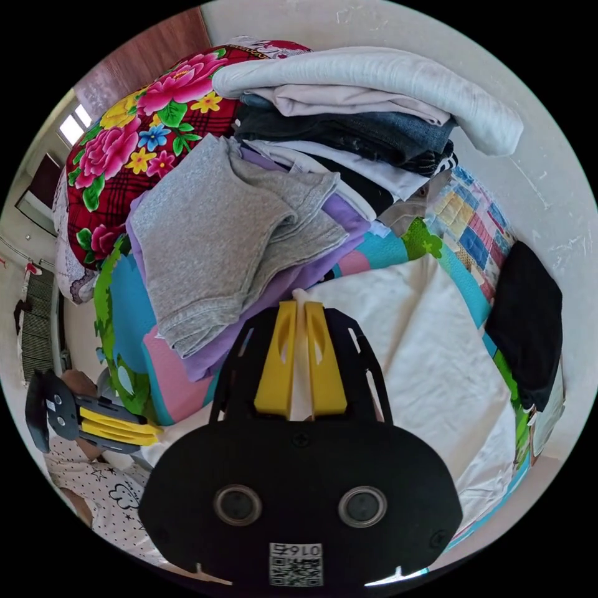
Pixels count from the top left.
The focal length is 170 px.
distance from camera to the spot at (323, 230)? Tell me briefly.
Depth: 18.6 centimeters.
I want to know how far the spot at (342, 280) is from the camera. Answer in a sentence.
I'd say 21.6 centimeters.
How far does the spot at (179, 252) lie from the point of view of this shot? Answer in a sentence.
The camera is 19.9 centimeters from the spot at (179, 252).
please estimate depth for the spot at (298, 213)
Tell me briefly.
About 18.2 centimeters from the camera.
